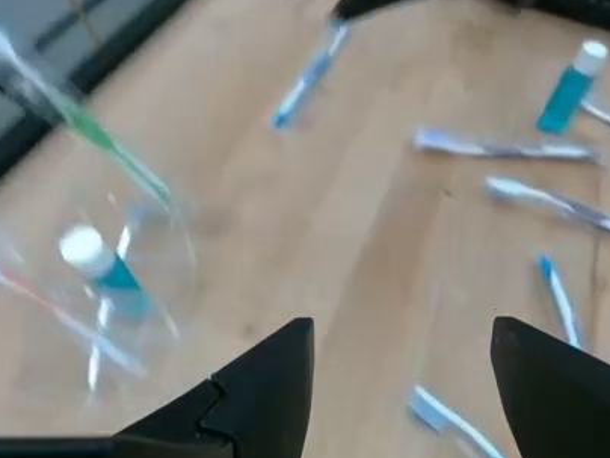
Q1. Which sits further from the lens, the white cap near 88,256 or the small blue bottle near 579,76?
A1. The small blue bottle

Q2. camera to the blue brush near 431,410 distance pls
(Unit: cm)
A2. About 33.3 cm

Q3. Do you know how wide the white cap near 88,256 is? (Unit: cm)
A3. About 2.1 cm

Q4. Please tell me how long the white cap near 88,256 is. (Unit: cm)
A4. About 3.1 cm

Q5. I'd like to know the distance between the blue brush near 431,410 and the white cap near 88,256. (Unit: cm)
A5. About 23.4 cm

